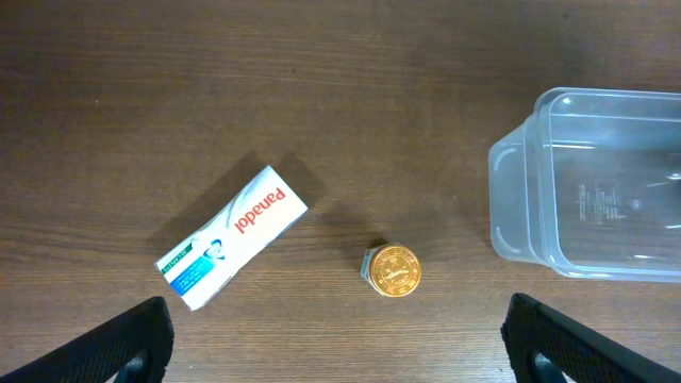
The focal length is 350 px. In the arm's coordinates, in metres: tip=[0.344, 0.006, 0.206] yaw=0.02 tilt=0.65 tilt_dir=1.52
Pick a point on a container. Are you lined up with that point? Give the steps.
Container: at (585, 165)
Spot straight below the gripper: (327, 276)
Offset right in the image ≈ 0.256 m
Offset up in the image ≈ 0.109 m
Image right, in the arm's axes = (cos(yaw), sin(yaw)) = (cos(0.02), sin(0.02)) = (1.000, 0.020)
Image up, in the arm's axes = (-sin(yaw), cos(yaw)) = (-0.020, 1.000)
Move = offset right · image right + offset up · image up = 0.256 · (1.000, 0.020) + 0.109 · (-0.020, 1.000) = (0.254, 0.114) m
Goal = tip + move = (0.344, 0.006) + (0.254, 0.114) = (0.598, 0.120) m
Length of the move = √(0.254² + 0.114²) = 0.278 m
Lined up (within 0.02 m)? 0.278 ≥ 0.02, so no
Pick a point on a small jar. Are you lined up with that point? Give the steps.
Small jar: at (391, 266)
Spot straight below the gripper: (327, 276)
Offset right in the image ≈ 0.048 m
Offset up in the image ≈ 0.010 m
Image right, in the arm's axes = (cos(yaw), sin(yaw)) = (cos(0.02), sin(0.02)) = (1.000, 0.020)
Image up, in the arm's axes = (-sin(yaw), cos(yaw)) = (-0.020, 1.000)
Move = offset right · image right + offset up · image up = 0.048 · (1.000, 0.020) + 0.010 · (-0.020, 1.000) = (0.048, 0.011) m
Goal = tip + move = (0.344, 0.006) + (0.048, 0.011) = (0.392, 0.017) m
Length of the move = √(0.048² + 0.011²) = 0.049 m
Lined up (within 0.02 m)? 0.049 ≥ 0.02, so no
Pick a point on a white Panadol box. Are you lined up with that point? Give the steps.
White Panadol box: at (204, 261)
Spot straight below the gripper: (327, 276)
Offset right in the image ≈ -0.097 m
Offset up in the image ≈ 0.013 m
Image right, in the arm's axes = (cos(yaw), sin(yaw)) = (cos(0.02), sin(0.02)) = (1.000, 0.020)
Image up, in the arm's axes = (-sin(yaw), cos(yaw)) = (-0.020, 1.000)
Move = offset right · image right + offset up · image up = -0.097 · (1.000, 0.020) + 0.013 · (-0.020, 1.000) = (-0.097, 0.011) m
Goal = tip + move = (0.344, 0.006) + (-0.097, 0.011) = (0.247, 0.017) m
Length of the move = √((-0.097)² + 0.011²) = 0.098 m
Lined up (within 0.02 m)? 0.098 ≥ 0.02, so no
